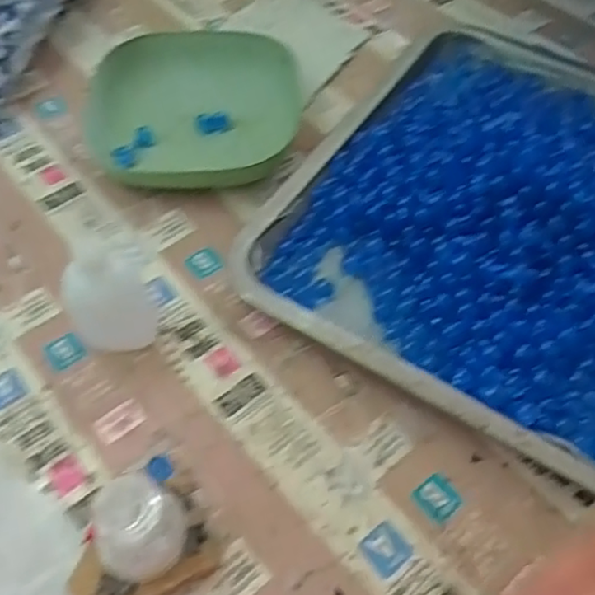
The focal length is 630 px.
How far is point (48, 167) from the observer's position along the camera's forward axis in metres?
0.433

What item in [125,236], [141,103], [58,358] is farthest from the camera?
[141,103]

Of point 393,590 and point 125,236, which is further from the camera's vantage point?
point 125,236

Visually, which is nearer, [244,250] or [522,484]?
[522,484]

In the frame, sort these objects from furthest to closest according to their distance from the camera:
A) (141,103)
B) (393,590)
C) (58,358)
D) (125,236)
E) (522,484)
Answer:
(141,103) → (125,236) → (58,358) → (522,484) → (393,590)

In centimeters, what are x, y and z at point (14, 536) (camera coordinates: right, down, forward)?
(-13.1, 11.0, 29.1)

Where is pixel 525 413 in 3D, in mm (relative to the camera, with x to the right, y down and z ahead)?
(113, 57, 312)

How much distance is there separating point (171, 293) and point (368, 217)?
0.128 metres

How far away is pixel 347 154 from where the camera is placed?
410 millimetres

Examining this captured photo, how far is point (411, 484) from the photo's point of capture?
0.312 meters

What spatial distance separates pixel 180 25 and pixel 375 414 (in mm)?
376

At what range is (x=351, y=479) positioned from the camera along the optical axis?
313mm

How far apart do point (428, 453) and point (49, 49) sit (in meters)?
0.429

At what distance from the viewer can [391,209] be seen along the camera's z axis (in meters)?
0.382

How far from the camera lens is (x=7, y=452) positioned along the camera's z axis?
12.37 inches

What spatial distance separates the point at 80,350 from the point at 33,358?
0.082 ft

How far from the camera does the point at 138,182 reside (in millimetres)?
416

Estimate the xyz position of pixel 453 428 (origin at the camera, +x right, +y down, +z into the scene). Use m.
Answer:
(0.082, 0.068, 0.330)

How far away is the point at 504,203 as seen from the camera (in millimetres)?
379

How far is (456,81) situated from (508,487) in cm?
30.2

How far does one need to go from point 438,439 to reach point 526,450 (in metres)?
0.043

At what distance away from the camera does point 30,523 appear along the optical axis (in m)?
0.294
